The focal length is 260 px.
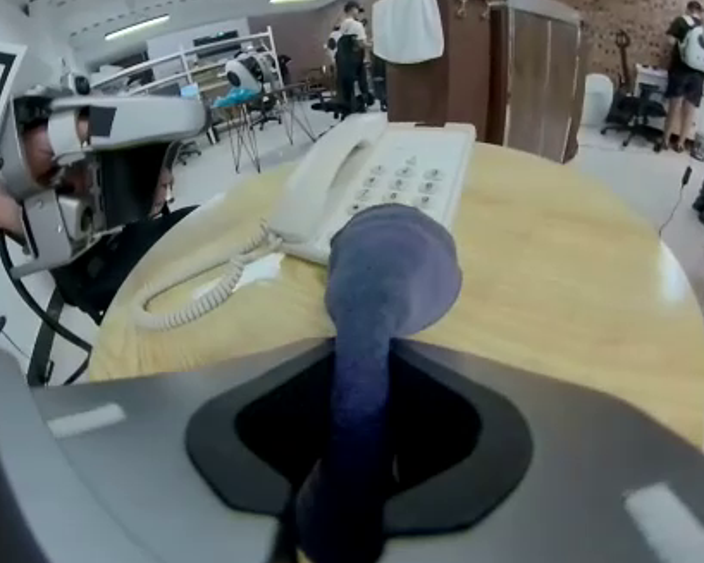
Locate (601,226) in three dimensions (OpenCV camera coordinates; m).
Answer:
(0.245, -0.039, 0.188)

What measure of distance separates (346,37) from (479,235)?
2850 mm

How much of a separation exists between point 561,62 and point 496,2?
59.9cm

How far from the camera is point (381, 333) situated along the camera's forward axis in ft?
0.32

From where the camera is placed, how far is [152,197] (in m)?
0.16

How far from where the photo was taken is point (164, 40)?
9.774 ft

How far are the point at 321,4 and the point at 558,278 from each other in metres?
6.70

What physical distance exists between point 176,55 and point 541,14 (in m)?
5.83

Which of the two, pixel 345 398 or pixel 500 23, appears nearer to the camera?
pixel 345 398

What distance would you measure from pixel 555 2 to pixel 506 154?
1.10 m

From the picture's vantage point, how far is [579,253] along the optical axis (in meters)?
0.18

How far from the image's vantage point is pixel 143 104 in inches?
4.20

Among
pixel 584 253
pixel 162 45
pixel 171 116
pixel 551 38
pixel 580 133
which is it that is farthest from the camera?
pixel 162 45

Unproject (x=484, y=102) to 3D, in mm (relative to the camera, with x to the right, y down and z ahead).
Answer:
(487, -627, 715)

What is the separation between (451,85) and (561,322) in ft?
2.62

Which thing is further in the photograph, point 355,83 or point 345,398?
point 355,83

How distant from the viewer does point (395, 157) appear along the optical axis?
0.24 metres

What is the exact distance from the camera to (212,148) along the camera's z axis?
140.56 inches

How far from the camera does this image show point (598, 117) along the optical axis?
1.81m

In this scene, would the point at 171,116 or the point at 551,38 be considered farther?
the point at 551,38

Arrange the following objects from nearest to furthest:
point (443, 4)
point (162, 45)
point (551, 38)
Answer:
point (443, 4)
point (551, 38)
point (162, 45)

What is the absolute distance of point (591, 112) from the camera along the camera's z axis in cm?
181.5

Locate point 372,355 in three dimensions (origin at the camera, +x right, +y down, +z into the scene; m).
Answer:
(0.007, 0.027, 0.095)
